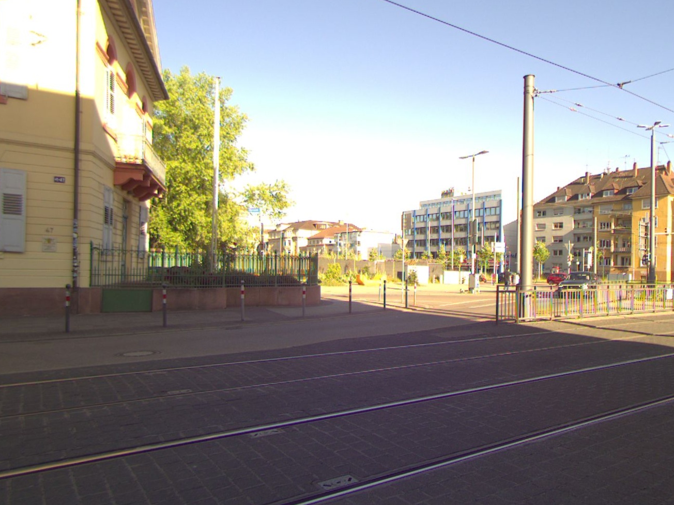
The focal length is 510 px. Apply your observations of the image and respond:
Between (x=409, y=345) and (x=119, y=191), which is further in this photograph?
(x=119, y=191)

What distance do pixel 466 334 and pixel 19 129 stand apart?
12301 mm

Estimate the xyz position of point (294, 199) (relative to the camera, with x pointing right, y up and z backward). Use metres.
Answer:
(-5.02, 6.18, -62.20)

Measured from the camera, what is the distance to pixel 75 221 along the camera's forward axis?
1445 centimetres

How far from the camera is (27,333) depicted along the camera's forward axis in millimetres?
10622

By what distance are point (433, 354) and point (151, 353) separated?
4.41 meters

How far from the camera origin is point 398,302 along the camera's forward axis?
63.7 ft

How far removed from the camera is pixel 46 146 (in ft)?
46.4

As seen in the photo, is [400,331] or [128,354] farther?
[400,331]

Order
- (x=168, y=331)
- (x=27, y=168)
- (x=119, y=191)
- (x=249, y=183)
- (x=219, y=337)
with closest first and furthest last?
(x=219, y=337) → (x=168, y=331) → (x=27, y=168) → (x=119, y=191) → (x=249, y=183)

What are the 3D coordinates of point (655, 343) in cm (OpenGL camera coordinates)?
(588, -161, -893)

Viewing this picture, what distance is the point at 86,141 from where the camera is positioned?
14527 millimetres

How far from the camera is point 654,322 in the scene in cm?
1255

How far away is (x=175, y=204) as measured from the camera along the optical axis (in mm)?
52987

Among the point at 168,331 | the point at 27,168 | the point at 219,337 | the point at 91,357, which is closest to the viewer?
the point at 91,357

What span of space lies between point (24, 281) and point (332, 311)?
8186 millimetres

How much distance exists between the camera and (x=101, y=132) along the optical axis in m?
16.0

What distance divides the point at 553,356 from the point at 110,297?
12.1 m

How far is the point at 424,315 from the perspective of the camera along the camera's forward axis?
1444 cm

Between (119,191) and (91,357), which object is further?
(119,191)

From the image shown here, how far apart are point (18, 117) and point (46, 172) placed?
143 cm

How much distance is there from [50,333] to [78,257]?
4135 mm

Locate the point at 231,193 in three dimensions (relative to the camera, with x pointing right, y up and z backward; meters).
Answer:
(-12.00, 6.52, -60.09)
